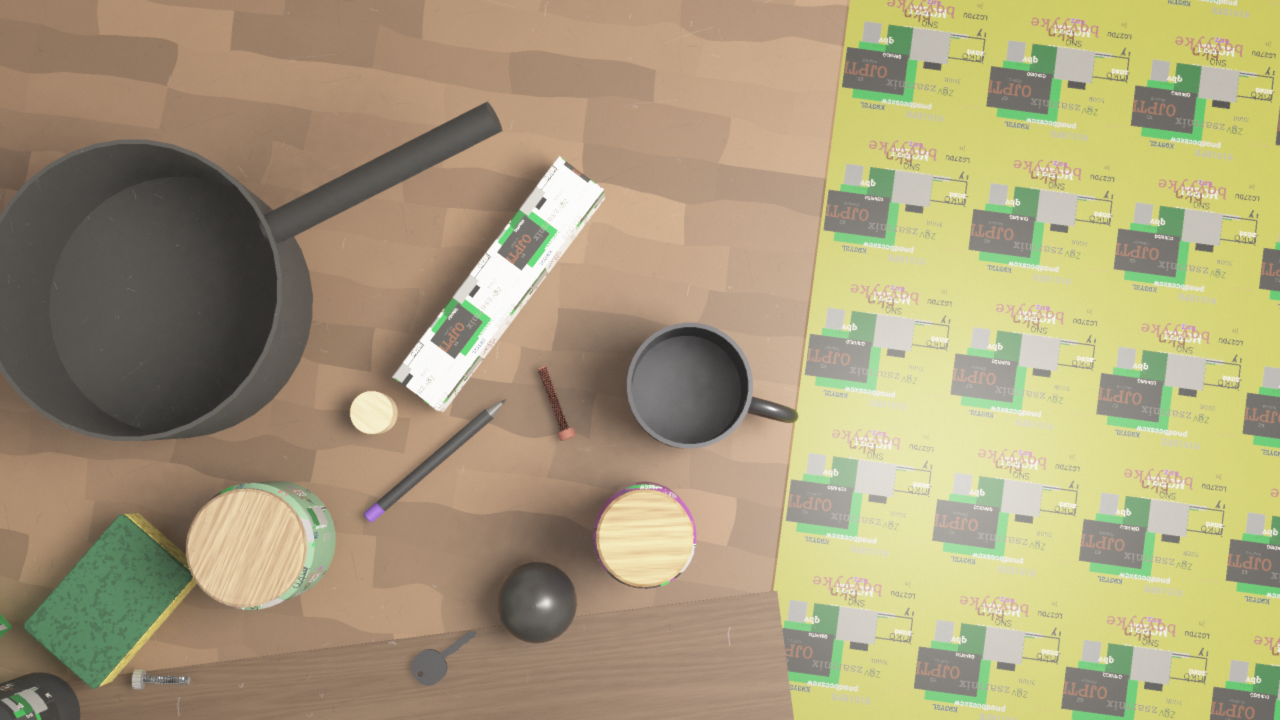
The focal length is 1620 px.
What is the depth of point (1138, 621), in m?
2.095
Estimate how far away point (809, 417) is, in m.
2.110
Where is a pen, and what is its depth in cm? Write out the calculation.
Pixel: (432, 462)
Endpoints: (366, 518), (505, 399)
Apparent span = √((505 − 366)² + (518 − 399)²) = 183 px
Physical span ≈ 13.1 cm
Distance from the camera = focal length × physical span / apparent span = 1620 × 13.1 / 183 = 116.0 cm
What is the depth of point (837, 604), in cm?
209.6
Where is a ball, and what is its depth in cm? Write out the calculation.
Pixel: (536, 602)
Endpoints: (496, 603), (576, 603)
Apparent span = 576 − 496 = 80 px
Physical span ≈ 5.5 cm
Distance from the camera = focal length × physical span / apparent span = 1620 × 5.5 / 80 = 111.4 cm
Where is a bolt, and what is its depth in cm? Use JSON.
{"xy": [556, 406], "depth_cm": 116.5}
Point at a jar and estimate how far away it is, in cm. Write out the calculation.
Pixel: (644, 535)
Endpoints: (608, 499), (681, 572)
Apparent span = √((681 − 608)² + (572 − 499)²) = 103 px
Physical span ≈ 6.6 cm
Distance from the camera = focal length × physical span / apparent span = 1620 × 6.6 / 103 = 103.8 cm
